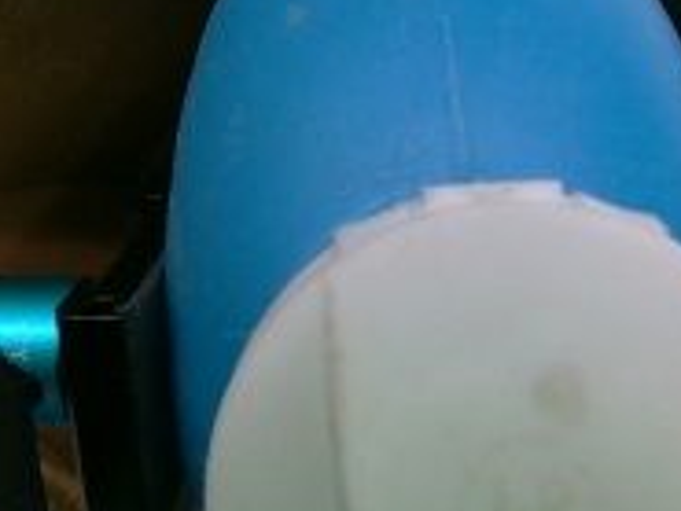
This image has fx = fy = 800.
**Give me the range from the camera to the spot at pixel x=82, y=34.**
161 millimetres

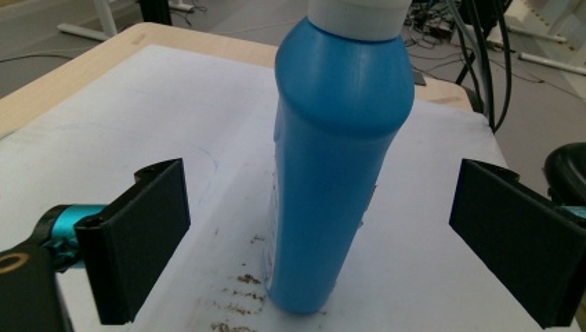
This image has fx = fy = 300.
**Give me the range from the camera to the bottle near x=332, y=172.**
114 millimetres

